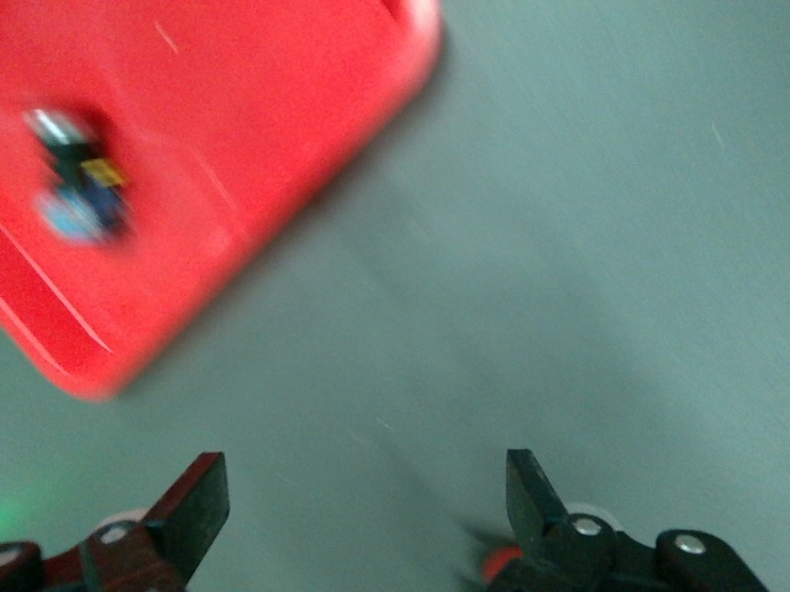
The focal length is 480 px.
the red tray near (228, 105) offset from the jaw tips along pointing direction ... 0.116 metres
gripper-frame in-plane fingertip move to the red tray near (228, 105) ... 0.085 metres left / 0.162 metres up
